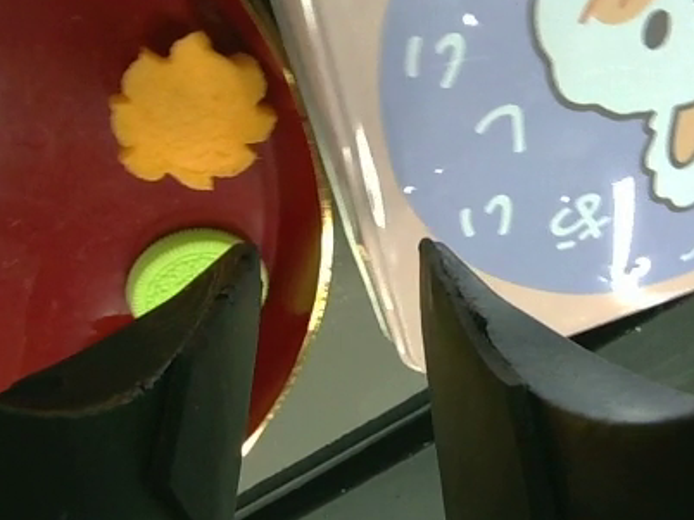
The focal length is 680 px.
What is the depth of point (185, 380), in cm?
8.2
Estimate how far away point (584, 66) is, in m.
0.161
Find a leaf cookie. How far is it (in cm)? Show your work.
Pixel: (192, 111)
Edges: (122, 80), (251, 147)
Size in pixels = √((251 − 122)² + (147 − 80)²) = 145 px
Physical size ≈ 4.1 cm
Distance from the camera = focal length × physical size / size in pixels = 680 × 4.1 / 145 = 19.2 cm
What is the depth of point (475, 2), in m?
0.144
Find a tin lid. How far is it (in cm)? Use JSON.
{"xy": [601, 16], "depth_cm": 15.6}
